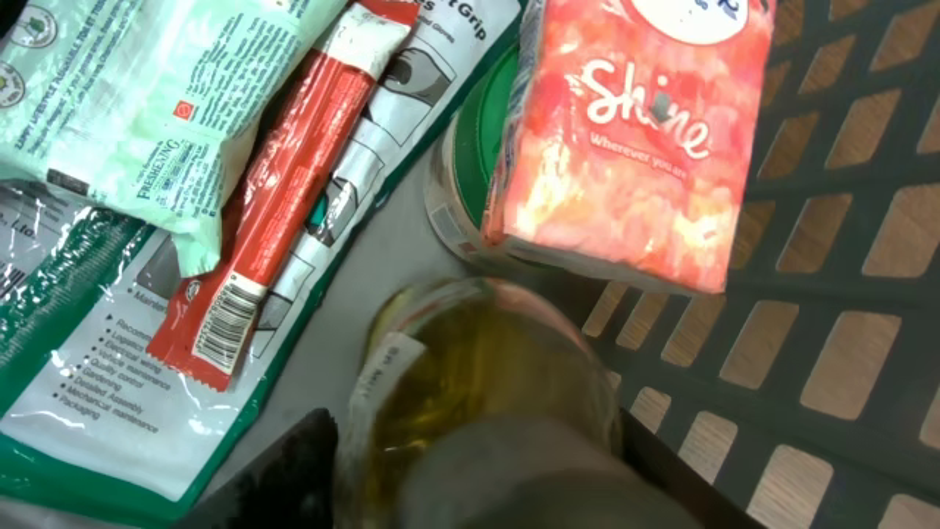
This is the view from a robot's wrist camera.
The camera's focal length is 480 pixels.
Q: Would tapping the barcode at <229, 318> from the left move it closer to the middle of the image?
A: yes
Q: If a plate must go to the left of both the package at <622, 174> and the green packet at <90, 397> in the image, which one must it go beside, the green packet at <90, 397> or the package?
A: the green packet
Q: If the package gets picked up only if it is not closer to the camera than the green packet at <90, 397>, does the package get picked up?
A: no
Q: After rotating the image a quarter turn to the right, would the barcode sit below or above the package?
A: above
